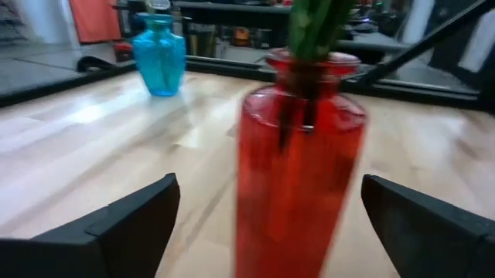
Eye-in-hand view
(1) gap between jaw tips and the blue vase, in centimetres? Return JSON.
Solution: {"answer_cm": 36.8}
